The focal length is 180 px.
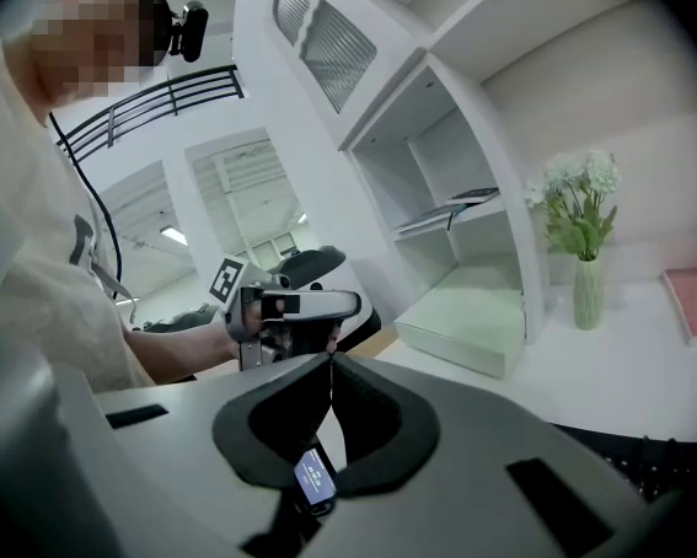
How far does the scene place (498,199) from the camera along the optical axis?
0.754ft

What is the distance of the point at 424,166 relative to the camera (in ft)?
1.590

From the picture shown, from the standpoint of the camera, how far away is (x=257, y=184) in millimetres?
2581

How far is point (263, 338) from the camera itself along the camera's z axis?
0.194m

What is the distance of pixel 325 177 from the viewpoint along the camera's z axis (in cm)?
101.7

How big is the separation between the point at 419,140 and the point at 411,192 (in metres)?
0.170

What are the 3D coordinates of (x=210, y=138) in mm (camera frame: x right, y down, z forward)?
(-1224, -1262, 1143)

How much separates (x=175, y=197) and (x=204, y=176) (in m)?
1.039

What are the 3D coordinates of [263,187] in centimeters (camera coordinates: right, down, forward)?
(-141.8, -154.1, 272.0)

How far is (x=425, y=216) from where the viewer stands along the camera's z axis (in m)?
0.383

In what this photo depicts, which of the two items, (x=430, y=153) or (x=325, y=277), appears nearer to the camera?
(x=430, y=153)

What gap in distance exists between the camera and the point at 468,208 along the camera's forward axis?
28.5 cm

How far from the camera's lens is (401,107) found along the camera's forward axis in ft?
0.884

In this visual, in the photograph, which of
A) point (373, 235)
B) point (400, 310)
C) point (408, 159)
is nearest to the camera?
point (408, 159)

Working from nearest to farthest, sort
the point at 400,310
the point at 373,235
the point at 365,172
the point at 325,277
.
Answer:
the point at 365,172
the point at 325,277
the point at 373,235
the point at 400,310

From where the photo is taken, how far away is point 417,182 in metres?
0.485

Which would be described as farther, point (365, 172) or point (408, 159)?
point (408, 159)

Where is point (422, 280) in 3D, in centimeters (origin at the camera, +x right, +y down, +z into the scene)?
(19.7, 0.6, 48.4)

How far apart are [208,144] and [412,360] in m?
2.123

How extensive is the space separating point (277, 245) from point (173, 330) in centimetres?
350.7

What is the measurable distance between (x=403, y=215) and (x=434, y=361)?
34.7 centimetres

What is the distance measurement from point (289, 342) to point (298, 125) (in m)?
1.332

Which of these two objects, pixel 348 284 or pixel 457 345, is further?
pixel 348 284
